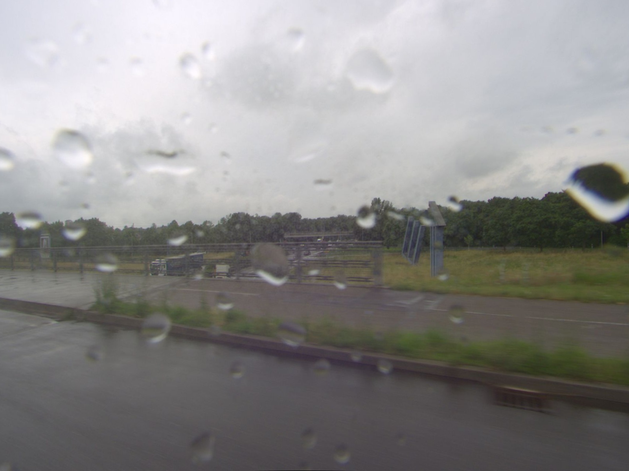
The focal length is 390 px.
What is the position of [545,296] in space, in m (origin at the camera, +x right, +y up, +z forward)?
(4.52, -1.15, 7.71)

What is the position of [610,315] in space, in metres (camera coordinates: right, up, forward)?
(4.77, -1.24, 6.38)

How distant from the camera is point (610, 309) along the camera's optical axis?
6697mm

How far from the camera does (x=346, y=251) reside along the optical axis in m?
9.88

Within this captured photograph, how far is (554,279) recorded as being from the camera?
10.1m

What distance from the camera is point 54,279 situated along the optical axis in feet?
42.6

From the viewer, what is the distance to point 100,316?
732 centimetres

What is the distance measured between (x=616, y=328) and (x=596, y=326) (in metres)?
0.22

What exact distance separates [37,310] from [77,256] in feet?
27.9

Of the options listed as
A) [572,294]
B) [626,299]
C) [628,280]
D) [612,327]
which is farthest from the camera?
[628,280]

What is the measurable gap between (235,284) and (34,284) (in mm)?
6726

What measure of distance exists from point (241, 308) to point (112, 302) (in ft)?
8.92

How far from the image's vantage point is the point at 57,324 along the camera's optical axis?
270 inches

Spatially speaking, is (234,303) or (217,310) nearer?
(217,310)

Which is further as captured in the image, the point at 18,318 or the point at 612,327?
the point at 18,318

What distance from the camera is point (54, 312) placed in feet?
26.5

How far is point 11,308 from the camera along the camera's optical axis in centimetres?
885

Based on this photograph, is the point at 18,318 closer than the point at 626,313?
No

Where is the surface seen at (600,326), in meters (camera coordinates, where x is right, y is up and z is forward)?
(4.15, -1.28, 5.74)

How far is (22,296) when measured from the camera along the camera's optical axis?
919 centimetres

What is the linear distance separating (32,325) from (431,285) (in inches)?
320

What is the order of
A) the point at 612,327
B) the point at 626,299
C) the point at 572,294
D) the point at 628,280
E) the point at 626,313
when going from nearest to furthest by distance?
1. the point at 612,327
2. the point at 626,313
3. the point at 626,299
4. the point at 572,294
5. the point at 628,280

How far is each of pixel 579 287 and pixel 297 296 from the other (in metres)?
5.89
